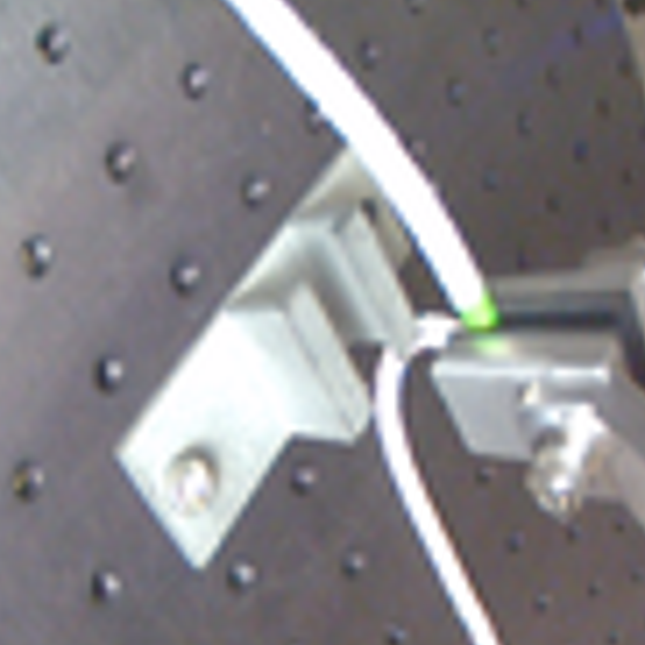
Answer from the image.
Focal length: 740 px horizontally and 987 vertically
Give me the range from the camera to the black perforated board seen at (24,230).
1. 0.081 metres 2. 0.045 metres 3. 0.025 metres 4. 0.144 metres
4
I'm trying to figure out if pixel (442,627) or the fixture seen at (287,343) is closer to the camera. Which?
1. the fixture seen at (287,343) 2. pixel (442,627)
1
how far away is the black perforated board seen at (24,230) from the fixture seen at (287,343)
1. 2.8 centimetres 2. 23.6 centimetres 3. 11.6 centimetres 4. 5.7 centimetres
4
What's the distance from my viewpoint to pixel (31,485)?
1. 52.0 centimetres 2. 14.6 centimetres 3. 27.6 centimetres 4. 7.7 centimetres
2
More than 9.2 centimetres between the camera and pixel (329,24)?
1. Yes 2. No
1
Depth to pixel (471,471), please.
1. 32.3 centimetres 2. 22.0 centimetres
2
